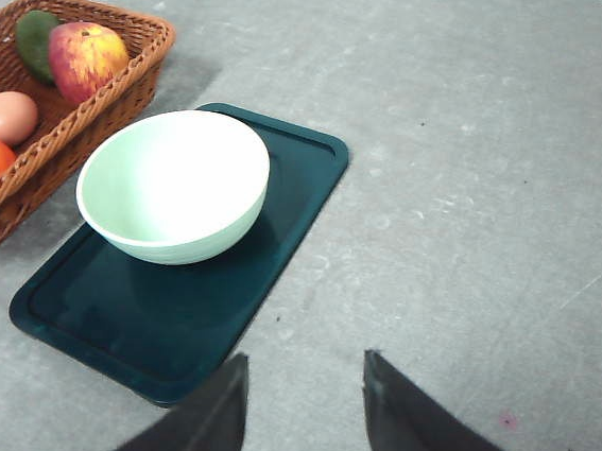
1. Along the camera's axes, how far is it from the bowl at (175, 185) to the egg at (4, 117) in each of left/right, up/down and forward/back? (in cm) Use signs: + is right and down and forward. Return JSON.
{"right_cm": -15.3, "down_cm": -6.2, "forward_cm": 2.5}
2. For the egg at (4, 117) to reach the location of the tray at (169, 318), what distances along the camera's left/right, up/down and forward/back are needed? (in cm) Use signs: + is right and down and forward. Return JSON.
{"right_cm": 16.1, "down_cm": 16.3, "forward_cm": -7.4}
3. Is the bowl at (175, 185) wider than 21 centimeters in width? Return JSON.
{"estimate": false}
